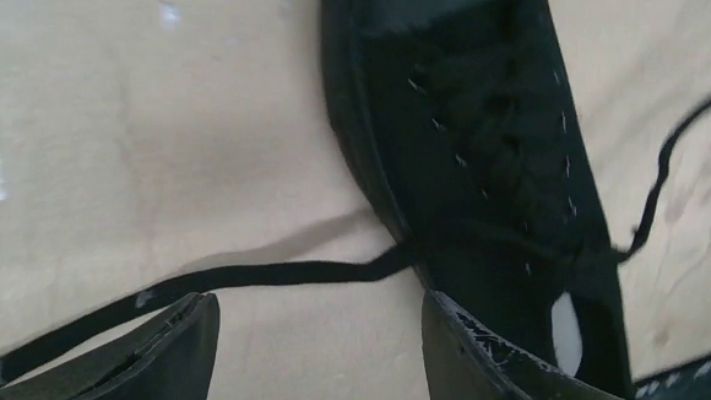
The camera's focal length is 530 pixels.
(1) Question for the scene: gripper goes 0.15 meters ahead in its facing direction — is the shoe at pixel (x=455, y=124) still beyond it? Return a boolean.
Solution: False
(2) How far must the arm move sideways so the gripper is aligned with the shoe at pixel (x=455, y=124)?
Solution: 4.6 centimeters to the right.
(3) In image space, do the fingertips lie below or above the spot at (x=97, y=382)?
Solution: Above.
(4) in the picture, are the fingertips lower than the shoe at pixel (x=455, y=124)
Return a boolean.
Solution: True.
